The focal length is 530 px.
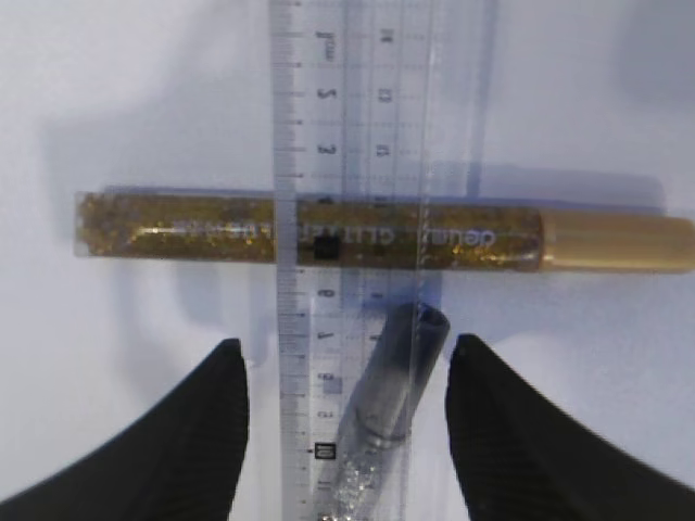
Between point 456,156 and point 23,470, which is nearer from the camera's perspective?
point 456,156

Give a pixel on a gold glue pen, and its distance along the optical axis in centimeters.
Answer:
(327, 230), 10.8 centimeters

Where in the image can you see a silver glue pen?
(386, 407)

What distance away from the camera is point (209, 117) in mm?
114

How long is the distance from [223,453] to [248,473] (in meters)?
0.055

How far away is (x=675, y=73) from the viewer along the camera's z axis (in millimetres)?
107

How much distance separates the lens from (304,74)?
9.8 centimetres

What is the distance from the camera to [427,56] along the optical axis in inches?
3.81

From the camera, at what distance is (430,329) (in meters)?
0.120

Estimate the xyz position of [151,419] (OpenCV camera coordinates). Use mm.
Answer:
(-31, 28, 84)

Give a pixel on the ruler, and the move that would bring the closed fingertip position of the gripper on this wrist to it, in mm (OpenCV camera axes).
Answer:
(358, 163), offset (3, -41, -17)

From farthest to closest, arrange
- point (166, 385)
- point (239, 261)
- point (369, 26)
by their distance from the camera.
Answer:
point (166, 385) > point (239, 261) > point (369, 26)

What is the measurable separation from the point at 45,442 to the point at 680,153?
17.2cm

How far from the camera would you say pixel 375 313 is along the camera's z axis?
117mm

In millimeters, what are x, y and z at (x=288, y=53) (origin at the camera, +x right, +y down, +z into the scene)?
(-11, -34, 97)

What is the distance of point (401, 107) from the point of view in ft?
0.326

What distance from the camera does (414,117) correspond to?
10.0cm

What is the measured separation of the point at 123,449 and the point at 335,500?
72mm

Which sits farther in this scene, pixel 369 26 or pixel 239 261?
pixel 239 261
